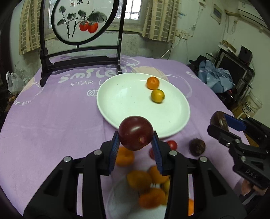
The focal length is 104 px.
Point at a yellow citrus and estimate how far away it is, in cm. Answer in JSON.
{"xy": [158, 96], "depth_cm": 28.0}
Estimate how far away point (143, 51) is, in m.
0.99
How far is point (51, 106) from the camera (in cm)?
23.1
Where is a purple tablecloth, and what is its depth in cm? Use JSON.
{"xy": [50, 118], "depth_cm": 20.4}
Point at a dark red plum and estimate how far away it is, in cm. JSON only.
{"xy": [136, 133], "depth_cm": 9.6}
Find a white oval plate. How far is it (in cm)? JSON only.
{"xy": [121, 99], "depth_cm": 28.9}
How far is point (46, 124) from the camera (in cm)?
18.9
